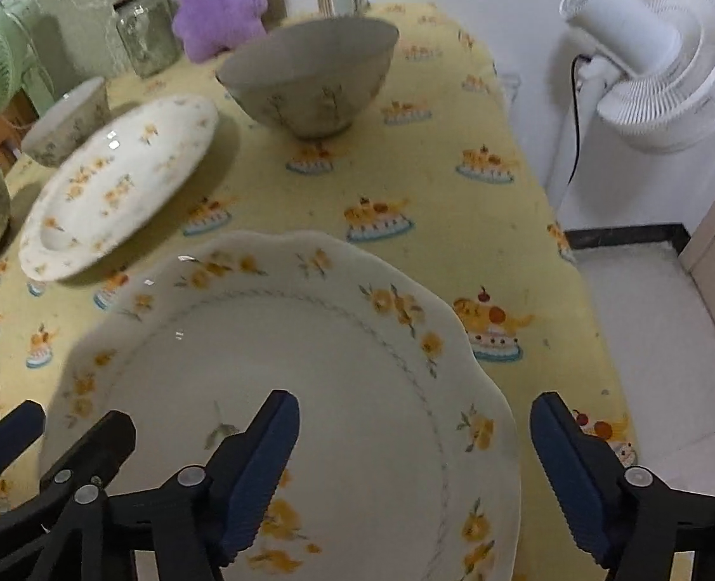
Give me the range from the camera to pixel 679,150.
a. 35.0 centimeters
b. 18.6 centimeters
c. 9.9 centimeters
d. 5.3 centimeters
a. 35.0 centimeters
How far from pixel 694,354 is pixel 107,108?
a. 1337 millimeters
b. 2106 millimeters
a. 1337 millimeters
